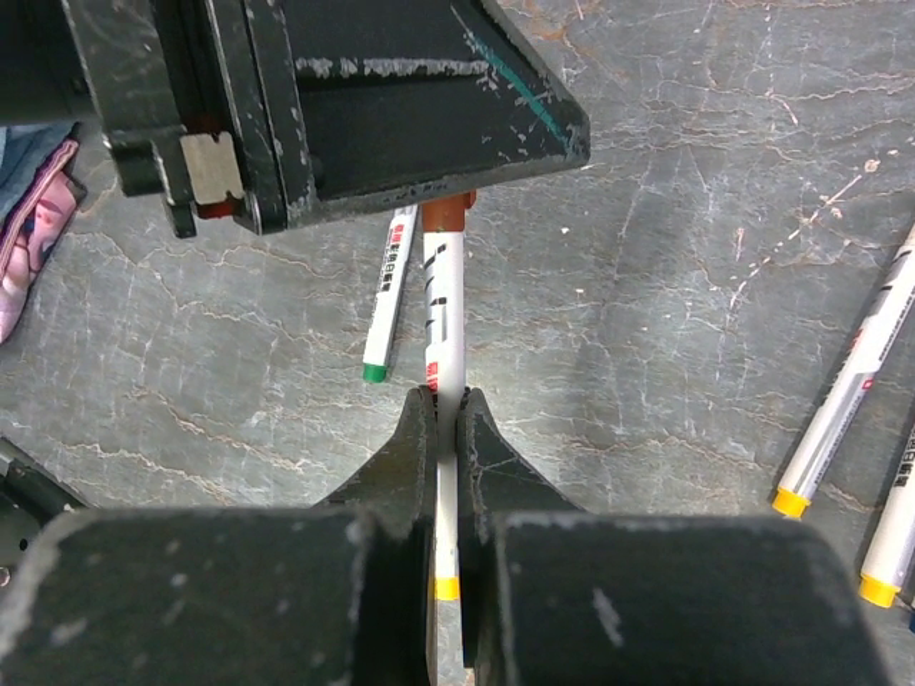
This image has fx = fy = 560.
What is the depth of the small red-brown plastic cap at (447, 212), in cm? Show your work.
True size ≈ 1.0 cm
Endpoints: (422, 212), (465, 212)
Size in the image = 465 − 422 = 43 px
Depth = focal length × true size ÷ size in the image = 560 × 1.0 ÷ 43 = 13.0 cm
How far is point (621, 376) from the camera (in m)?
0.216
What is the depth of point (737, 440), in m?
0.202
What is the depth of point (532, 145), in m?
0.128
